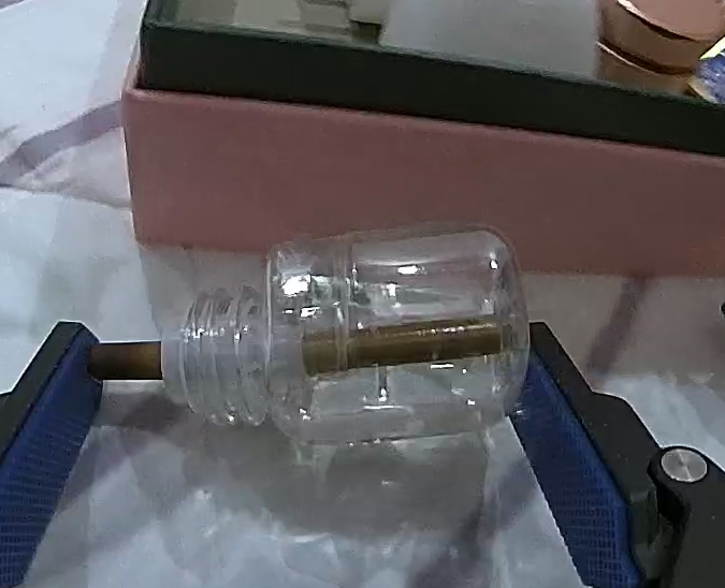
Prompt: Where in the image can you see a pink box?
Response: (527, 193)

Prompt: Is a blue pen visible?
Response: no

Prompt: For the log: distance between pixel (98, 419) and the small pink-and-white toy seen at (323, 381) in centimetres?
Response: can't see any small pink-and-white toy

